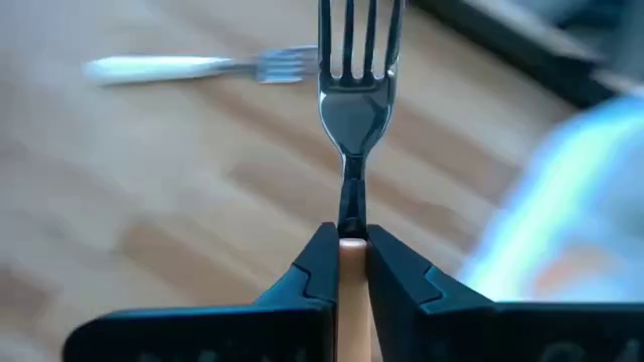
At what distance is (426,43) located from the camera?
24.7 cm

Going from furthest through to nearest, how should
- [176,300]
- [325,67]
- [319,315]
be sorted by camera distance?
[176,300], [325,67], [319,315]

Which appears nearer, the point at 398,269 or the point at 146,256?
the point at 398,269

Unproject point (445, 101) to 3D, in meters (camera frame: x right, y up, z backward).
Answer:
(0.088, 0.061, -0.246)

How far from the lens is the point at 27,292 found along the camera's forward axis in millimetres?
240

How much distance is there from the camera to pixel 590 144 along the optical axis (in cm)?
24.1

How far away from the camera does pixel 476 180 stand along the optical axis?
0.245m

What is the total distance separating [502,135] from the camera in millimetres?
246

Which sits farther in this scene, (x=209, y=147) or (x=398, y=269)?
(x=209, y=147)

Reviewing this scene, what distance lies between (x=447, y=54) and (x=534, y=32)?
6.1cm

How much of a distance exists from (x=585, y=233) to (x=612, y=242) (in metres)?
0.022

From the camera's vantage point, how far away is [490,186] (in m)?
0.245

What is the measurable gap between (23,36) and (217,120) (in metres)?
0.159

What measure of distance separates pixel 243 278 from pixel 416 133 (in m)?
0.168

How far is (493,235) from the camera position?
9.62 inches

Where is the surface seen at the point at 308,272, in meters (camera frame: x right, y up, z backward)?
(-0.004, -0.019, -0.070)

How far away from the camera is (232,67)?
0.245 metres

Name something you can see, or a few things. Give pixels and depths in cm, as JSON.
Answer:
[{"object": "salmon-orange handle", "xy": [353, 297], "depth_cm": 8.7}]
